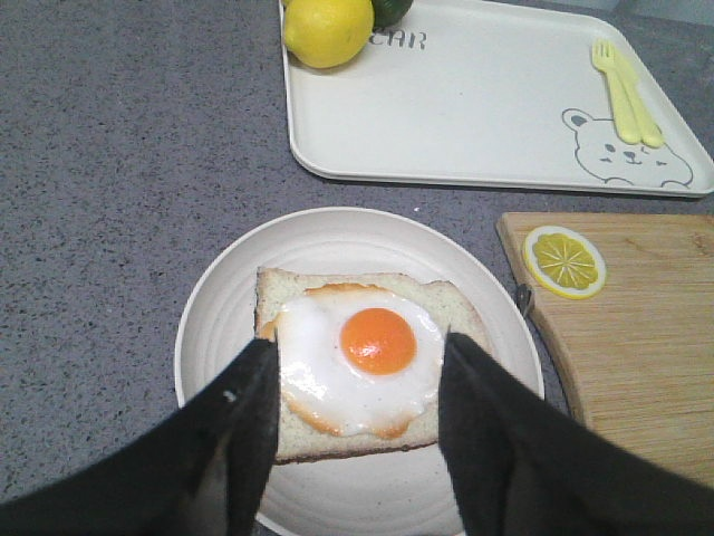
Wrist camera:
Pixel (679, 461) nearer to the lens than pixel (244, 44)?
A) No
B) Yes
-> B)
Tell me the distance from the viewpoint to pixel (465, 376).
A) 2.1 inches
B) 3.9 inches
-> B)
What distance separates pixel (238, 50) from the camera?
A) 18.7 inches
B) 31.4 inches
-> A)
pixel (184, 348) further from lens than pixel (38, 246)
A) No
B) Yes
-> A)
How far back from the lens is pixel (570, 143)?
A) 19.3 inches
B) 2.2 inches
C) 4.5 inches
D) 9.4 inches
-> A)
